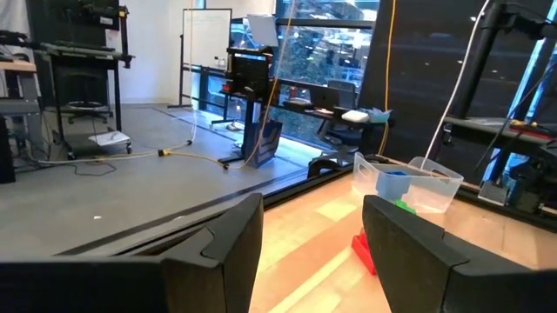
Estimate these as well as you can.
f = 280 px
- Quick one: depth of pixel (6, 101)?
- Around 2.02 m.
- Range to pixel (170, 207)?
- Around 2.02 m.
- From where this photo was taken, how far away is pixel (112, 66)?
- Around 2.73 m.
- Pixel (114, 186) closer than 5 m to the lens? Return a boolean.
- True
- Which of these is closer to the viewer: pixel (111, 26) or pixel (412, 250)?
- Pixel (412, 250).
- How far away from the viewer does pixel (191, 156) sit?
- Around 3.01 m.
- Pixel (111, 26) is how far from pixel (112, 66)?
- Around 0.53 m.
